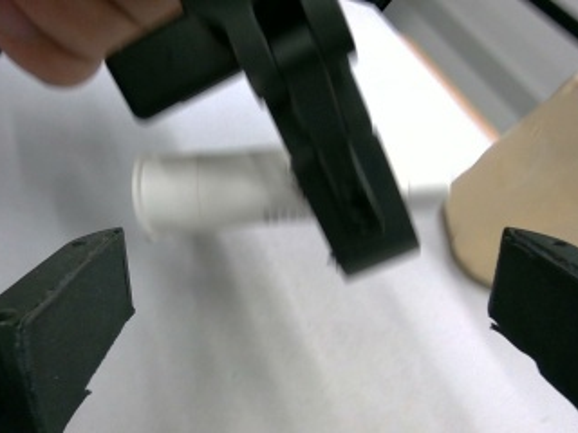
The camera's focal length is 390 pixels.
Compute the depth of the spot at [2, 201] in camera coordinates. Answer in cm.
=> 14.0 centimeters from the camera.
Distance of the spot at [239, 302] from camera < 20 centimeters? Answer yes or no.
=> Yes.
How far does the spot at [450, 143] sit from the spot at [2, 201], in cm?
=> That's roughly 34.9 centimeters.
